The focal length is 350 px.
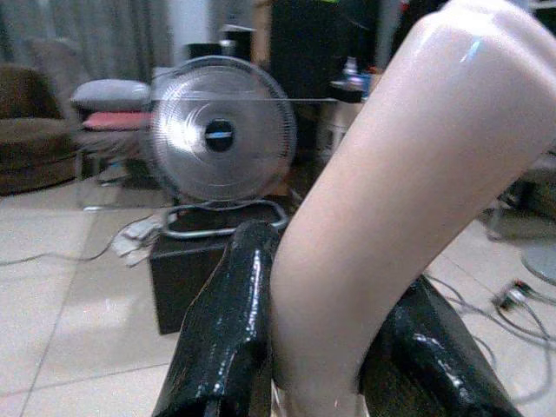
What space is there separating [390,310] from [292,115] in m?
0.979

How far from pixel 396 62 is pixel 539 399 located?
1169mm

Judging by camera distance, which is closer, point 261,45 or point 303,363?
point 303,363

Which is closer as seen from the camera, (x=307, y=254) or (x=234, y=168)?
(x=307, y=254)

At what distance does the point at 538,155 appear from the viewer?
6.1 centimetres

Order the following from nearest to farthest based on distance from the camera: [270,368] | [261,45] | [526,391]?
1. [270,368]
2. [526,391]
3. [261,45]

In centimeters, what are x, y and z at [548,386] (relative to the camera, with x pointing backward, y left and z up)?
(-91.9, -71.3, -47.9)

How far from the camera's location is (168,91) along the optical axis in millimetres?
940

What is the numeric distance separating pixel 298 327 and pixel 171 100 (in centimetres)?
97.5

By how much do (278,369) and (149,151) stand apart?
96.5cm

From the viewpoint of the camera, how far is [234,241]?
0.074 metres

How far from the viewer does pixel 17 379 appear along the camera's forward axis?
89.2 centimetres

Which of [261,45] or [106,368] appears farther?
[261,45]

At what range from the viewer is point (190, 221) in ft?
3.470

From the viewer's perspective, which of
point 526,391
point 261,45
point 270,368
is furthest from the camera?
point 261,45

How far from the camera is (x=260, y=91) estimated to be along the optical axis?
3.200 ft

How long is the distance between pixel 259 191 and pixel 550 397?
92.9 cm

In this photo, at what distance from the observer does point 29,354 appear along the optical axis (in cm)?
94.9

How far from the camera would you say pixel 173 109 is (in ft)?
3.097

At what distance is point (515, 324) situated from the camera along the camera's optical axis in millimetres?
1105

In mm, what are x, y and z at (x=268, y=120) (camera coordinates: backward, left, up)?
(-987, 24, 236)

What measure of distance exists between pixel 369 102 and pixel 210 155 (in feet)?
3.075

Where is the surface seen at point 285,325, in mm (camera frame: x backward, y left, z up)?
(-63, -1, -22)
